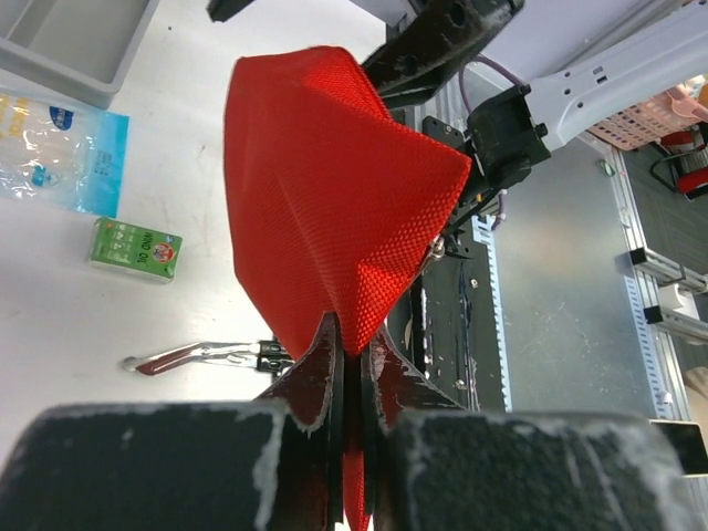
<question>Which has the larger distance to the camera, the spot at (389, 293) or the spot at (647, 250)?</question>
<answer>The spot at (647, 250).</answer>
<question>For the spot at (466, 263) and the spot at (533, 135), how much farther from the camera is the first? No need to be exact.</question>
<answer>11 centimetres, approximately.</answer>
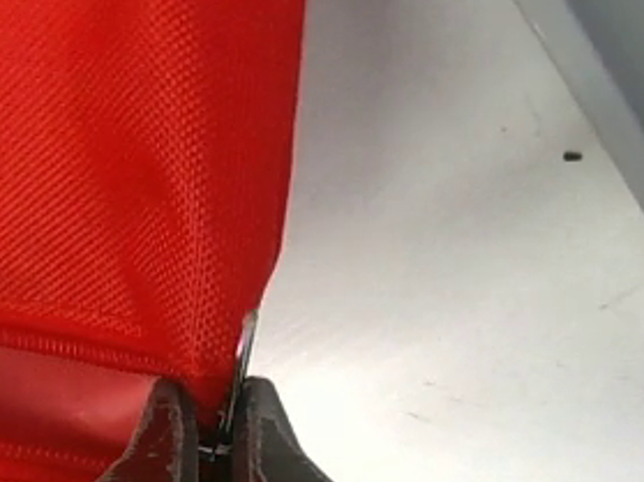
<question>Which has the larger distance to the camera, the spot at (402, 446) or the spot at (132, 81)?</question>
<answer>The spot at (402, 446).</answer>
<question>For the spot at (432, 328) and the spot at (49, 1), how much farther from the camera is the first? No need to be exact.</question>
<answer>8 centimetres, approximately.</answer>
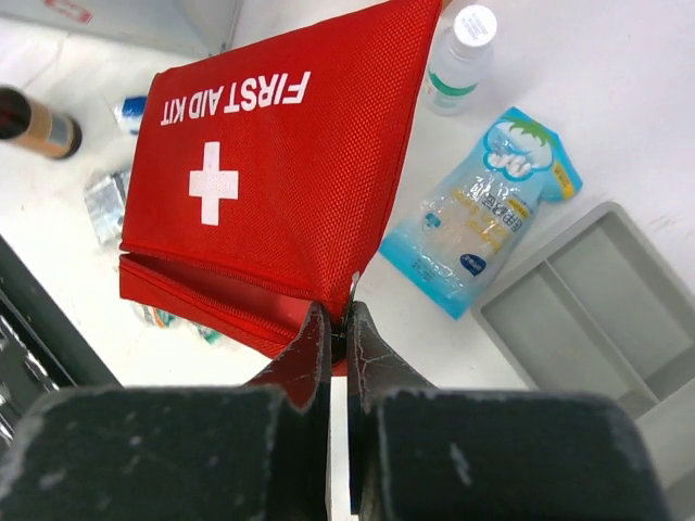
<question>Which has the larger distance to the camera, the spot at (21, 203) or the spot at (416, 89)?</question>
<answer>The spot at (21, 203).</answer>
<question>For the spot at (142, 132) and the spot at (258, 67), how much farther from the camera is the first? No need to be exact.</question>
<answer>7 centimetres, approximately.</answer>
